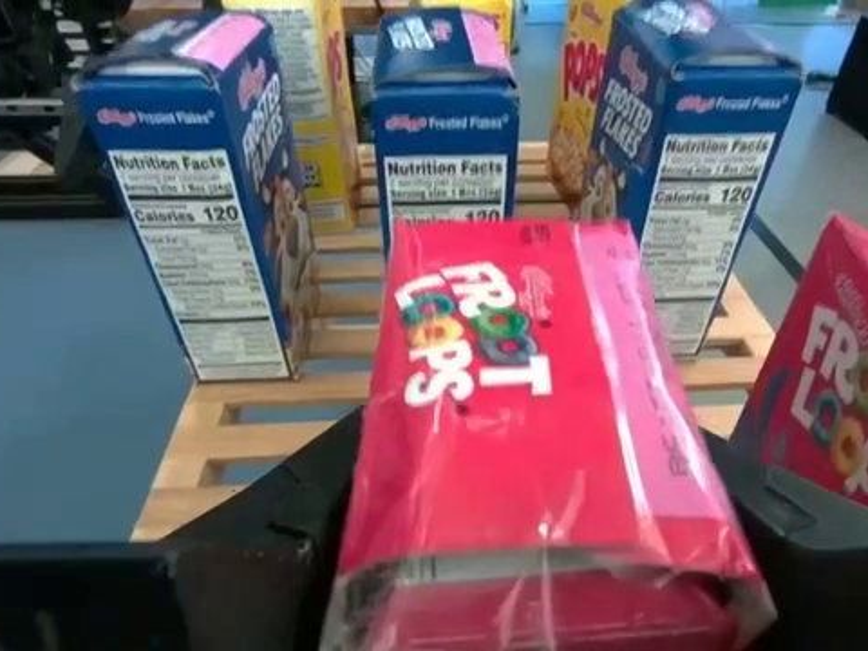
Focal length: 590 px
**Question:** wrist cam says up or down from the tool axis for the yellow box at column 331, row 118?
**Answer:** Up.

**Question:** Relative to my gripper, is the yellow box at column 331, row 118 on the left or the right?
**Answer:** Left.

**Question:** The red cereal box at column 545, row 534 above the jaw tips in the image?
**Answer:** No.

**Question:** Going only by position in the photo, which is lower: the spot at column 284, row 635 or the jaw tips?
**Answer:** The spot at column 284, row 635.

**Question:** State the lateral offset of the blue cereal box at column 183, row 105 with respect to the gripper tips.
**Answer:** 8.9cm to the left.

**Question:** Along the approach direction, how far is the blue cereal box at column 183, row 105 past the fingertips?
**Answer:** ~8.1cm.

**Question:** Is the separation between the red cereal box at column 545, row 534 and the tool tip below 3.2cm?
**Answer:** No.

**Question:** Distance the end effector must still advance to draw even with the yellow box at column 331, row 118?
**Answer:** ~20.1cm.

